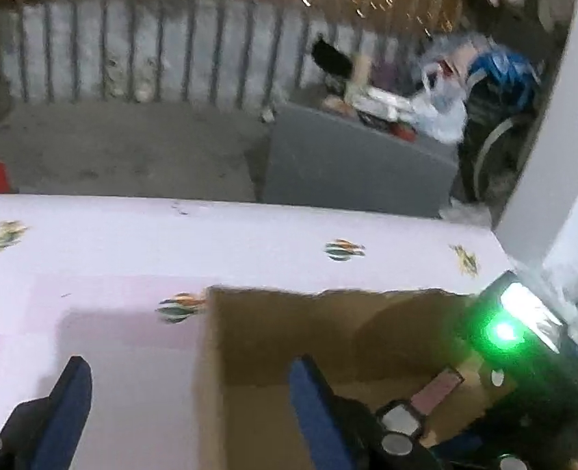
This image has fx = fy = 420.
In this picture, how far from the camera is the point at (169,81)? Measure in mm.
2092 millimetres

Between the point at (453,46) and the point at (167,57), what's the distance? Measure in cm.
141.8 centimetres

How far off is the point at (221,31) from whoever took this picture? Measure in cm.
200.2 centimetres

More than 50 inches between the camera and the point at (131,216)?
No

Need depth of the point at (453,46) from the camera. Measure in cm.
162.4 centimetres

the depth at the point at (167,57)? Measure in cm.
201.2 centimetres

